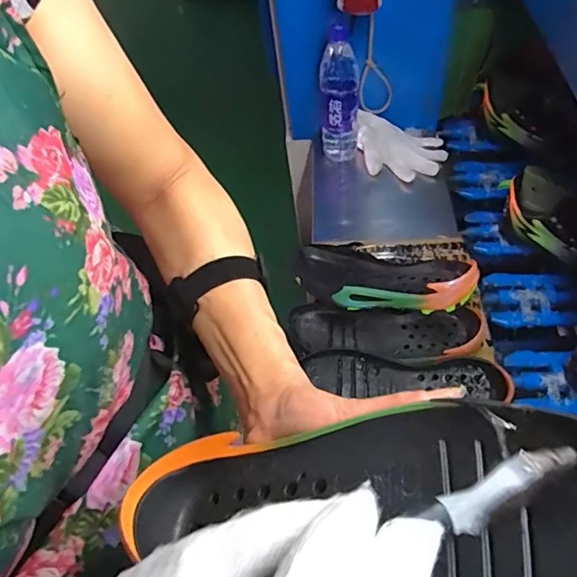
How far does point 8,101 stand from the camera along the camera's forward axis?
8.28 inches

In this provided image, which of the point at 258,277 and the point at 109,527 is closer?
the point at 109,527

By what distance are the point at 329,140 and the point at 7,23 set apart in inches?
29.20

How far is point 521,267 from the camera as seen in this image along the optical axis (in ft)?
2.563

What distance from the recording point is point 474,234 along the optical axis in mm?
831

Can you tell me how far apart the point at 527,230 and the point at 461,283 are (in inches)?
9.11

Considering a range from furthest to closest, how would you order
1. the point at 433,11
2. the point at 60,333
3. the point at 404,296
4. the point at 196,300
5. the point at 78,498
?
1. the point at 433,11
2. the point at 404,296
3. the point at 196,300
4. the point at 78,498
5. the point at 60,333

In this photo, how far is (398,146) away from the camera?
89.1cm

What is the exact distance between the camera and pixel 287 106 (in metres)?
0.961

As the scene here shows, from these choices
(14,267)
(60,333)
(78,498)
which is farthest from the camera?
(78,498)

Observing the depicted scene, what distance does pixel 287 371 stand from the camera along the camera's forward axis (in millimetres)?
320

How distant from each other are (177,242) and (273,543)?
0.862 ft

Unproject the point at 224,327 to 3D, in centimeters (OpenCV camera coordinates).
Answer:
(-4.2, 2.7, 34.9)

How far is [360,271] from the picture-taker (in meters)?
0.708

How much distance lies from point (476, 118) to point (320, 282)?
21.46 inches

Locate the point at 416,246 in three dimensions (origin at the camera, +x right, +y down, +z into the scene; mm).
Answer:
(201, -65, 772)

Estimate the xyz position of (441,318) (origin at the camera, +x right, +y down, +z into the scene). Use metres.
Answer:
(0.207, 0.040, 0.657)

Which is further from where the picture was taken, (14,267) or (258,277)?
(258,277)

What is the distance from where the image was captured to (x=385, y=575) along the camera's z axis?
0.158 meters

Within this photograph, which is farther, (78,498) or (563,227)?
(563,227)

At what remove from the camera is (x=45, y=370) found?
222mm

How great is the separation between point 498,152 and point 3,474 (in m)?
0.957

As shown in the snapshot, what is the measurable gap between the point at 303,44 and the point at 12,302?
77.5 cm
